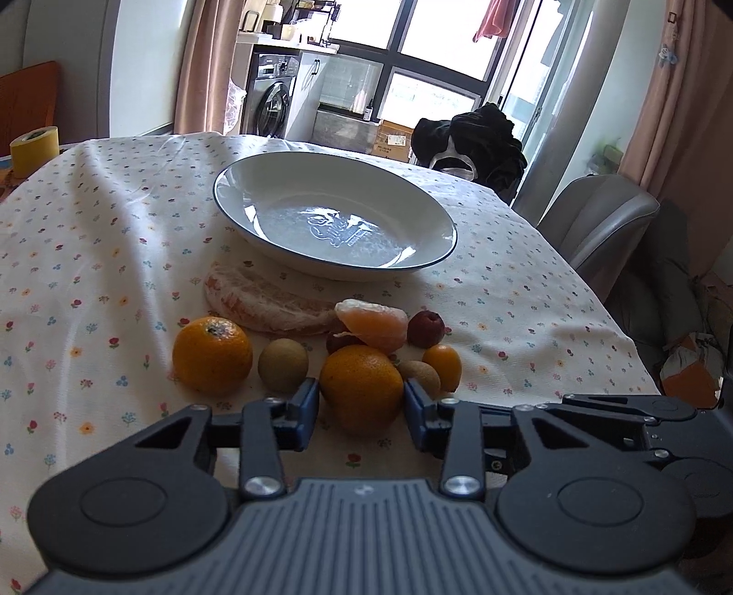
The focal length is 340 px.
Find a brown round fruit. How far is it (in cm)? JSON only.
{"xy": [418, 366], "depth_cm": 17.3}
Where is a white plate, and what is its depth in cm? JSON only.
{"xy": [324, 215], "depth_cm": 30.4}
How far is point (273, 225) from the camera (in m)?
0.269
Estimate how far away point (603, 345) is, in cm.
28.9
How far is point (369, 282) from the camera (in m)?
0.256
